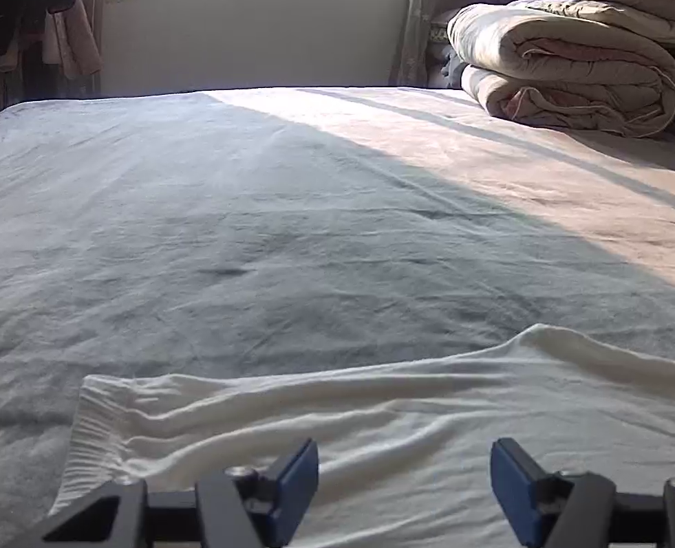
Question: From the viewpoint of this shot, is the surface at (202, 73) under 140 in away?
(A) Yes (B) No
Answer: (A)

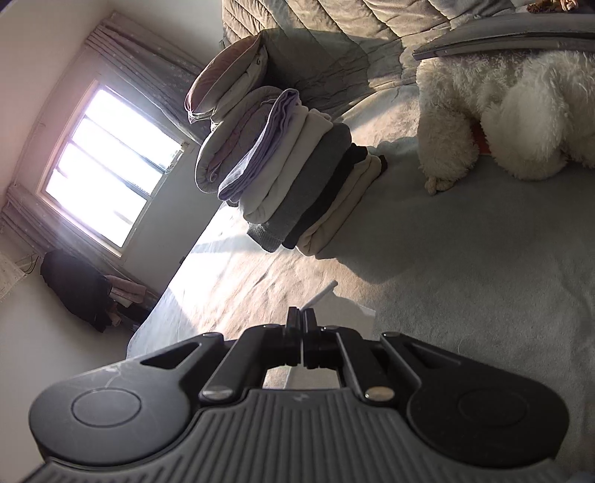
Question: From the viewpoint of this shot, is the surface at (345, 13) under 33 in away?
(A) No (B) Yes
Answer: (B)

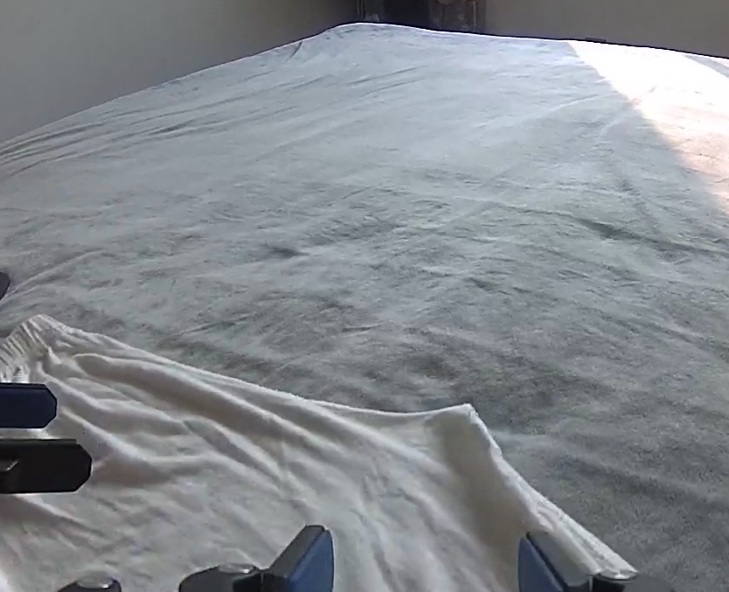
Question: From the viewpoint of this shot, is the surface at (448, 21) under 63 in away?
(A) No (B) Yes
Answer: (A)

